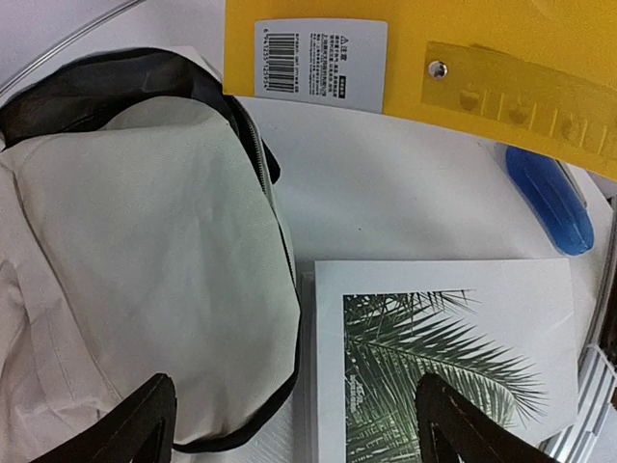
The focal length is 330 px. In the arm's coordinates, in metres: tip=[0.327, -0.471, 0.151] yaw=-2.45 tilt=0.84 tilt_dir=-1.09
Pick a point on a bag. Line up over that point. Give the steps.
Bag: at (147, 253)
Spot straight below the gripper: (273, 375)
Error right in the image: about -0.073 m
Error up in the image: about 0.063 m
Image right, in the arm's axes = (cos(yaw), sin(yaw)) = (cos(-2.45), sin(-2.45)) = (-0.770, -0.638)
Image up, in the arm's axes = (-sin(yaw), cos(yaw)) = (0.638, -0.770)
Move = error right * image right + error up * image up = -0.073 * (-0.770, -0.638) + 0.063 * (0.638, -0.770) = (0.096, -0.002) m
Goal = tip + move = (0.327, -0.471) + (0.096, -0.002) = (0.423, -0.473) m
Distance to move = sqrt(0.096^2 + (-0.002)^2) = 0.096 m
Already lined up (within 0.02 m)? 0.096 >= 0.02, so no
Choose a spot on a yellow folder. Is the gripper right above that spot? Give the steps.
Yellow folder: at (530, 82)
Spot straight below the gripper: (273, 375)
Error right in the image: about 0.074 m
Error up in the image: about 0.097 m
Image right, in the arm's axes = (cos(yaw), sin(yaw)) = (cos(-2.45), sin(-2.45)) = (-0.770, -0.638)
Image up, in the arm's axes = (-sin(yaw), cos(yaw)) = (0.638, -0.770)
Move = error right * image right + error up * image up = 0.074 * (-0.770, -0.638) + 0.097 * (0.638, -0.770) = (0.005, -0.122) m
Goal = tip + move = (0.327, -0.471) + (0.005, -0.122) = (0.332, -0.593) m
Distance to move = sqrt(0.005^2 + (-0.122)^2) = 0.122 m
Lined up (within 0.02 m)? 0.122 >= 0.02, so no
